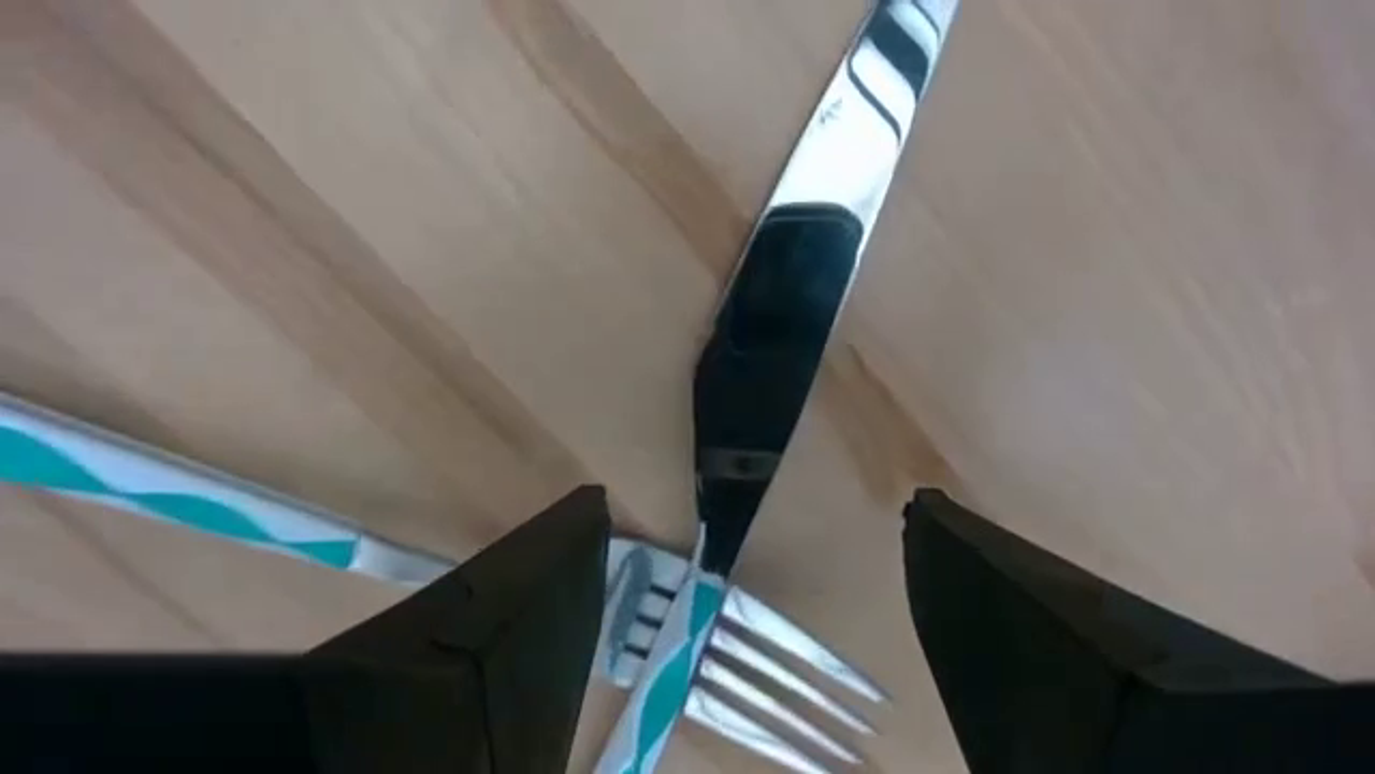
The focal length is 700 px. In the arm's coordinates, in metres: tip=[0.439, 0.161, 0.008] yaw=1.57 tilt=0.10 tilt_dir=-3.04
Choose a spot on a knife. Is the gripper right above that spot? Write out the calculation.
Knife: pixel (778, 323)
Spot straight below the gripper: (756, 498)
Gap right in the picture ≈ 0.003 m
Gap up in the picture ≈ 0.029 m
Picture right, in the arm's axes = (cos(yaw), sin(yaw)) = (cos(1.57), sin(1.57)) = (0.001, 1.000)
Picture up, in the arm's axes = (-sin(yaw), cos(yaw)) = (-1.000, 0.001)
Move = gap right × picture right + gap up × picture up = 0.003 × (0.001, 1.000) + 0.029 × (-1.000, 0.001) = (-0.029, 0.003) m
Target = tip + move = (0.439, 0.161) + (-0.029, 0.003) = (0.410, 0.164) m
Distance to move = √((-0.029)² + 0.003²) = 0.029 m
Lined up (within 0.02 m)? 0.029 ≥ 0.02, so no
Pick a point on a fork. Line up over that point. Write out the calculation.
Fork: pixel (740, 658)
Spot straight below the gripper: (756, 498)
Gap right in the picture ≈ -0.002 m
Gap up in the picture ≈ -0.032 m
Picture right, in the arm's axes = (cos(yaw), sin(yaw)) = (cos(1.57), sin(1.57)) = (0.001, 1.000)
Picture up, in the arm's axes = (-sin(yaw), cos(yaw)) = (-1.000, 0.001)
Move = gap right × picture right + gap up × picture up = -0.002 × (0.001, 1.000) + (-0.032) × (-1.000, 0.001) = (0.032, -0.002) m
Target = tip + move = (0.439, 0.161) + (0.032, -0.002) = (0.471, 0.159) m
Distance to move = √(0.032² + (-0.002)²) = 0.032 m
Already lined up (within 0.02 m)? 0.032 ≥ 0.02, so no
